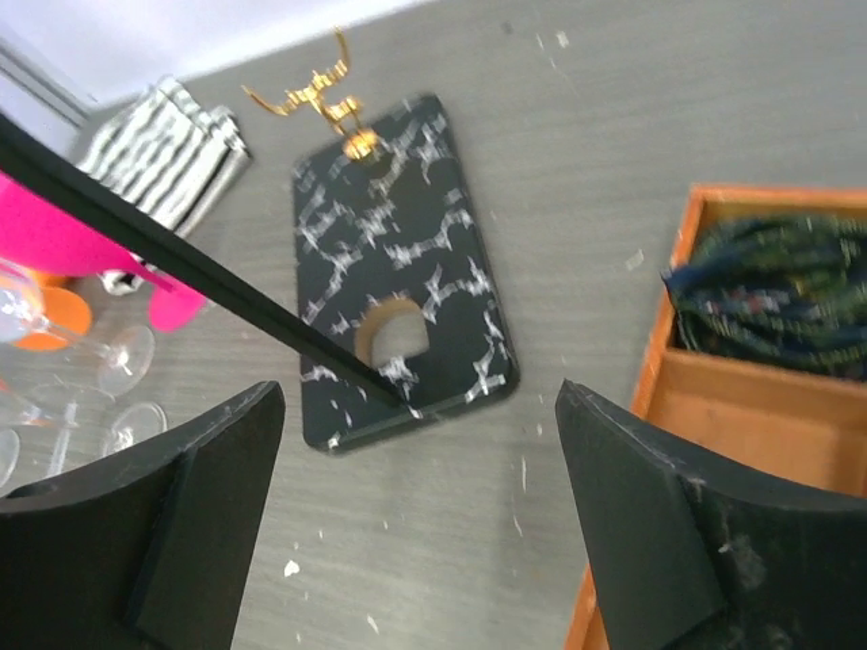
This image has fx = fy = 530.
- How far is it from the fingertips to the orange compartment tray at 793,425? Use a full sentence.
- Measured at the fingertips, my distance to the orange compartment tray at 793,425 is 7.3 in.
